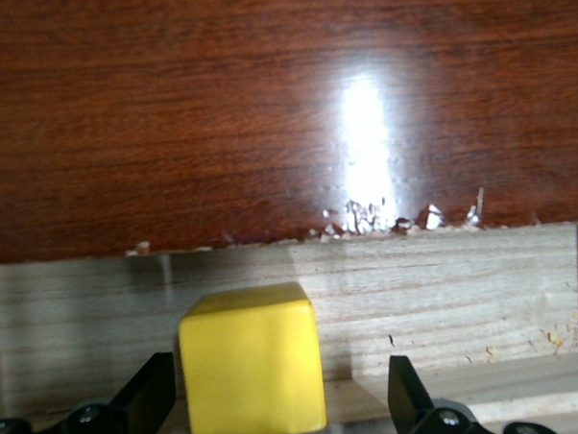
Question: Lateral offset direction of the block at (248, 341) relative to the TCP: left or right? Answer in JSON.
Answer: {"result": "left"}

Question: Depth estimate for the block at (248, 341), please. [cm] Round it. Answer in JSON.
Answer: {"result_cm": 14}

